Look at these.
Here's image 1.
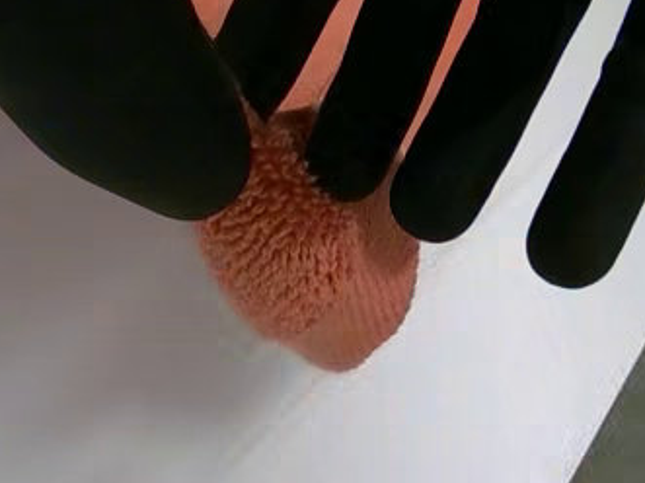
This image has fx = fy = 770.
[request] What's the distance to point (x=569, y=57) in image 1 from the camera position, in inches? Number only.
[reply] 18.1
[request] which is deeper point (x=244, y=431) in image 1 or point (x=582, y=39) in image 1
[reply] point (x=582, y=39) in image 1
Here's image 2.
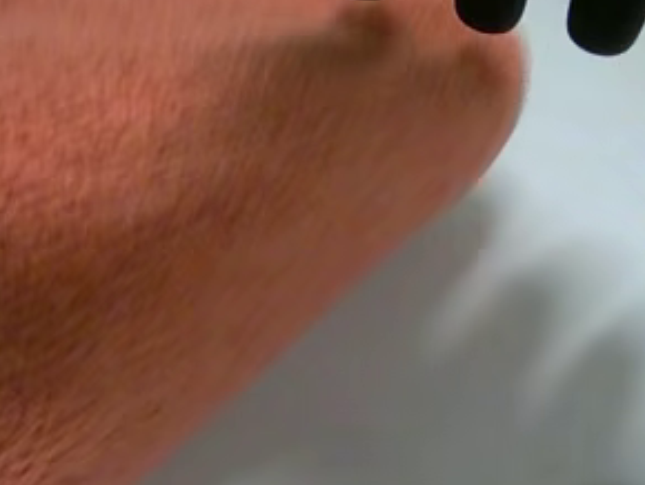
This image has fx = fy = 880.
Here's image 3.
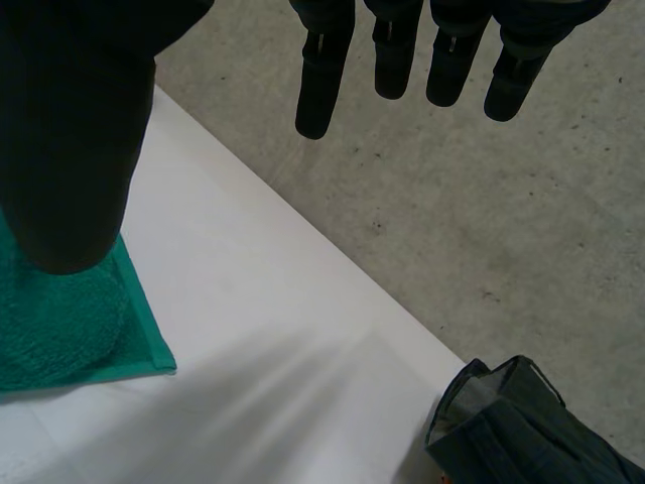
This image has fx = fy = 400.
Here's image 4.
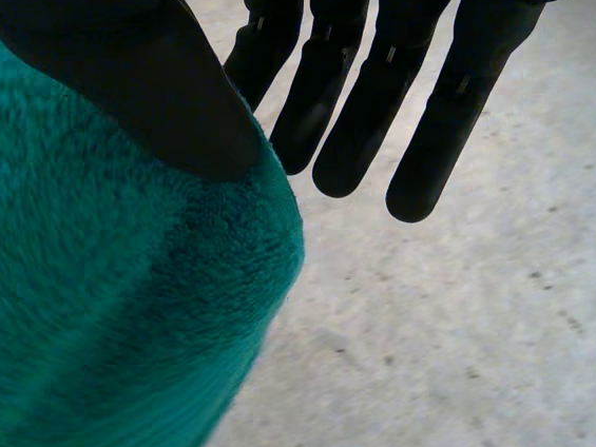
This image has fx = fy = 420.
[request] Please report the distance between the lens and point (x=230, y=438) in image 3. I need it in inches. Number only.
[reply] 9.6
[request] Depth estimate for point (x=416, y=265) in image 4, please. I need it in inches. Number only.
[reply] 24.1
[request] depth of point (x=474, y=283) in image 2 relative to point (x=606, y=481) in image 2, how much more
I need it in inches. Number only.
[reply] 2.0
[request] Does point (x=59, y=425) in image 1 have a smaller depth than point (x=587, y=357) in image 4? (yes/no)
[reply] yes
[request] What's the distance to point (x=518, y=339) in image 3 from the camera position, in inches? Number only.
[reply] 23.8
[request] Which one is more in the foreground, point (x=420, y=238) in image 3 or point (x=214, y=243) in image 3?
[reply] point (x=214, y=243) in image 3
